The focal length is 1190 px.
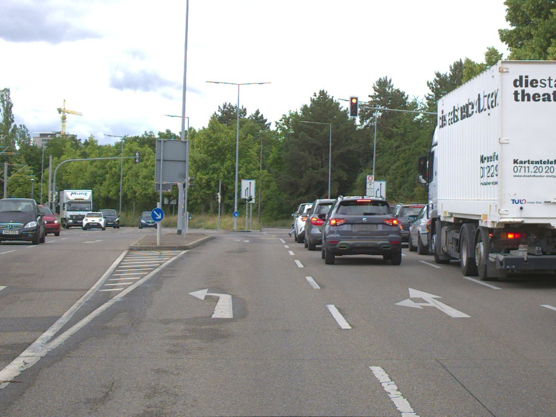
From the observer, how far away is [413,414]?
820 cm

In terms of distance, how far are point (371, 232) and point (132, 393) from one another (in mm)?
17052

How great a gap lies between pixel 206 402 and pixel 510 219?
36.9 ft

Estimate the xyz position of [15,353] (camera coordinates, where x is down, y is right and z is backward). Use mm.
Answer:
(1349, -2452, -11156)

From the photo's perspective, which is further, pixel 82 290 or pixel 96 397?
pixel 82 290

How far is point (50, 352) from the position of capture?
1117 cm

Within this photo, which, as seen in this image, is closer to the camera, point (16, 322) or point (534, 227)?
point (16, 322)

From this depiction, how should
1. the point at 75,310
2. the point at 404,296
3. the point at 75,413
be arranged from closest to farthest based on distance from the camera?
the point at 75,413 → the point at 75,310 → the point at 404,296

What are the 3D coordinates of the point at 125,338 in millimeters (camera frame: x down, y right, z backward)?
(1345, -1595, -12448)

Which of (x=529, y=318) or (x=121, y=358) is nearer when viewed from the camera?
(x=121, y=358)

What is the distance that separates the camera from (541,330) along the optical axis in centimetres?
1339

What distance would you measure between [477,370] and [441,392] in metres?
1.27

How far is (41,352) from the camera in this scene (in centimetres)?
1127

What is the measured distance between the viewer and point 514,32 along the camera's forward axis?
46812mm

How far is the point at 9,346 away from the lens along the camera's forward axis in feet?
38.4

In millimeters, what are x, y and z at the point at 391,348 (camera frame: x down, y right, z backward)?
(1379, 1119, -11791)

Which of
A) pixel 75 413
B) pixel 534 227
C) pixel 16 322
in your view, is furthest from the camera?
pixel 534 227

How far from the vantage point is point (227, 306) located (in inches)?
640

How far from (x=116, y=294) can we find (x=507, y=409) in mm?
10450

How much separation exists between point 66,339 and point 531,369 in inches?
188

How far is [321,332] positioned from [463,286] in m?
7.54

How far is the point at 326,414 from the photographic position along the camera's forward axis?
8.31m

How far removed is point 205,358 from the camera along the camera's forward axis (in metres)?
11.0
